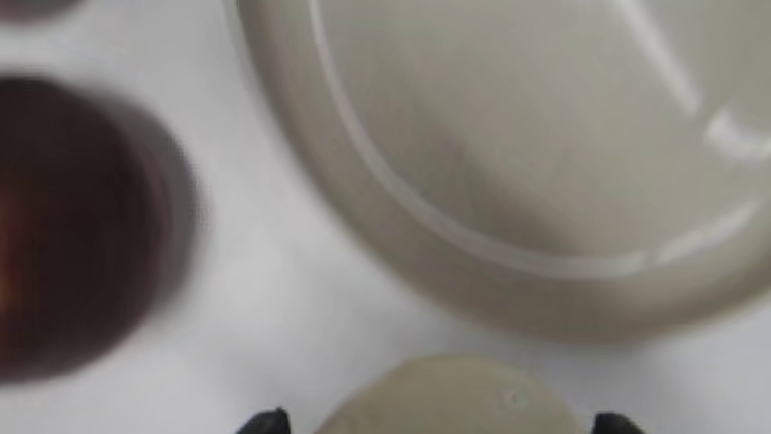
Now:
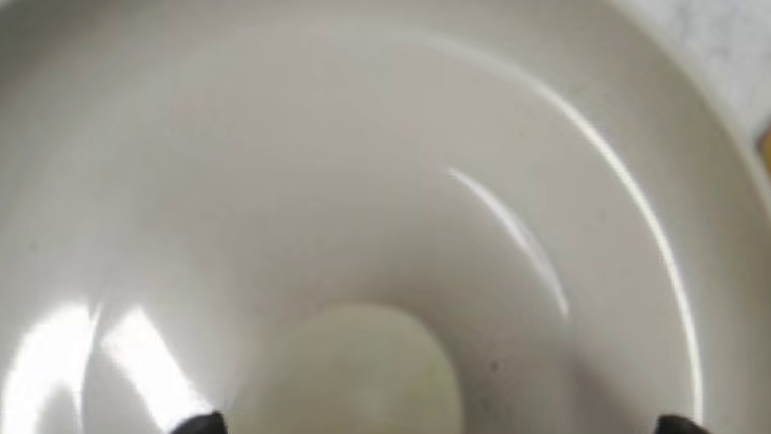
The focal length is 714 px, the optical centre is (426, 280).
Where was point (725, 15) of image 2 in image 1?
out of view
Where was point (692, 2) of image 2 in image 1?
out of view
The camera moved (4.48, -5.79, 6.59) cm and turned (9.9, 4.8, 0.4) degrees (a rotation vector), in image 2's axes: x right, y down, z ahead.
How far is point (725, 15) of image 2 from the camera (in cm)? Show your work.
Same point in image 1: out of view, so can't triangulate
Estimated depth ≈ 20.0 cm
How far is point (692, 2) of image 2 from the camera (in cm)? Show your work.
Same point in image 1: out of view, so can't triangulate
Estimated depth ≈ 19.9 cm
